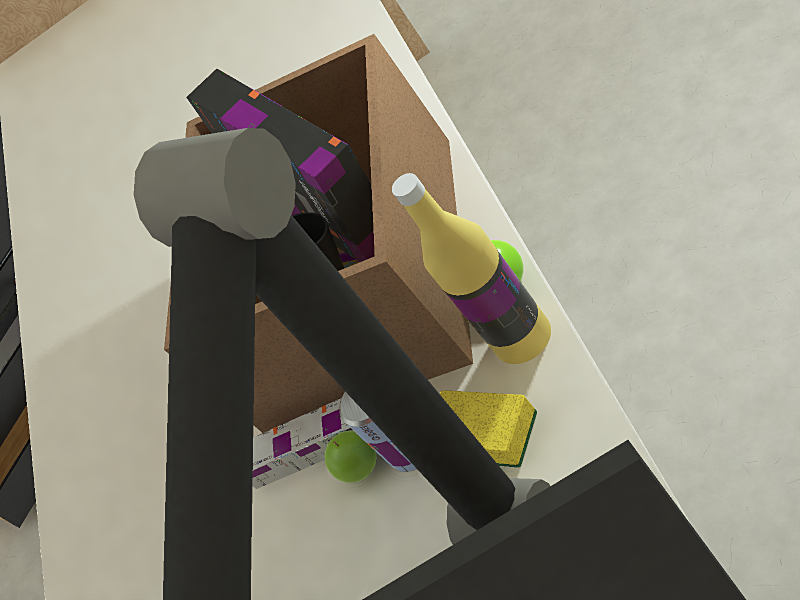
Depth of the box @ (309, 152) minus depth of the point at (204, 559), in metres?
0.59 m
what's the real distance the box @ (309, 152) to the bottle @ (475, 277)
(in metres)
0.25 m
camera to the bottle @ (475, 277) distance pls
(in metres)
1.29 m
I want to know how far the point at (364, 443) is from the camera. (in metres)
1.41 m
